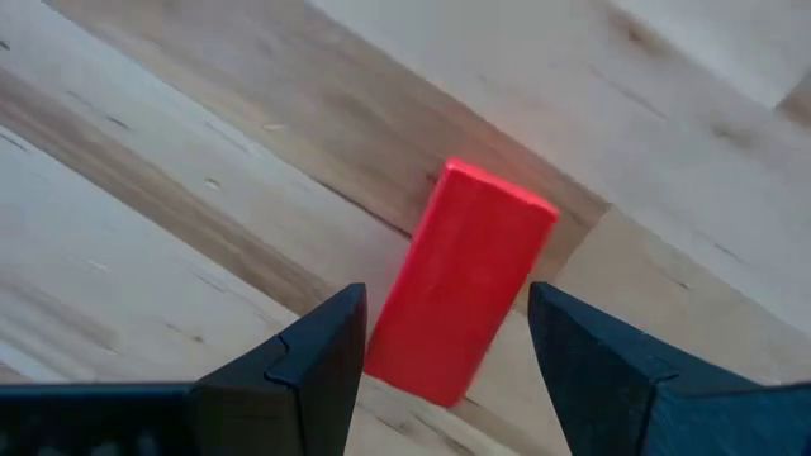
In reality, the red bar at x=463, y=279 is 29 mm wide.
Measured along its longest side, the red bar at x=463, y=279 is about 61 mm.
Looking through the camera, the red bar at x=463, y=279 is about 102 mm away.
